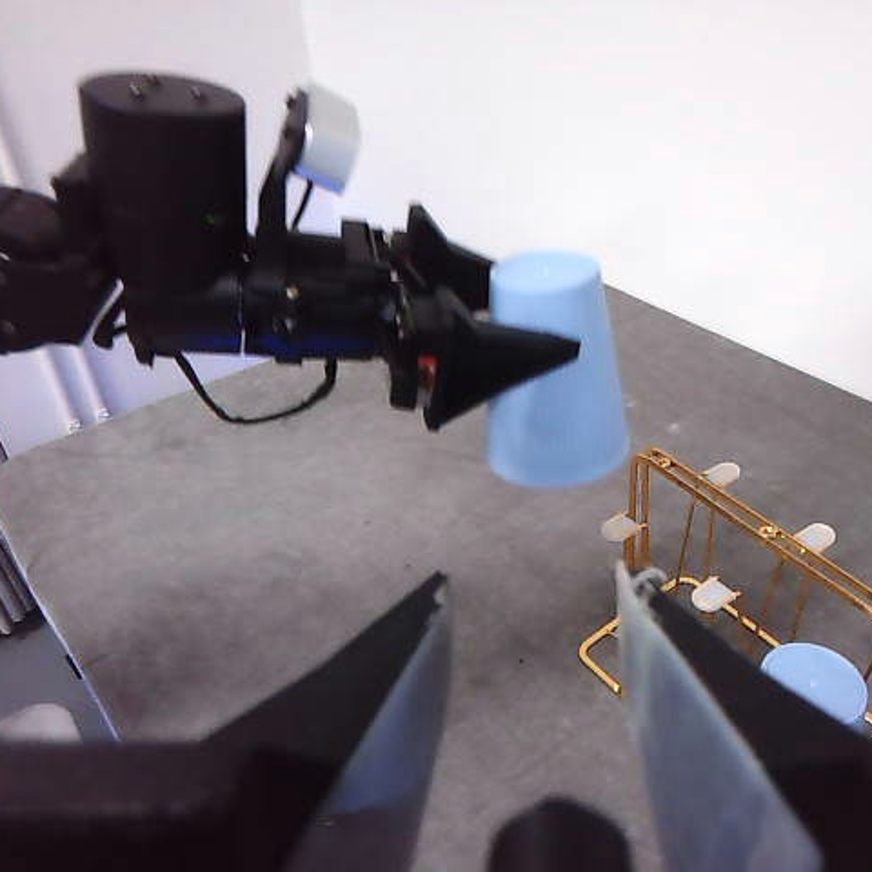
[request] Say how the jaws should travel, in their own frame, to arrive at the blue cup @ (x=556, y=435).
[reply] right: 0.004 m, down: 0.084 m, forward: 0.295 m
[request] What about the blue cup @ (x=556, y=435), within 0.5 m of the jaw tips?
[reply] yes
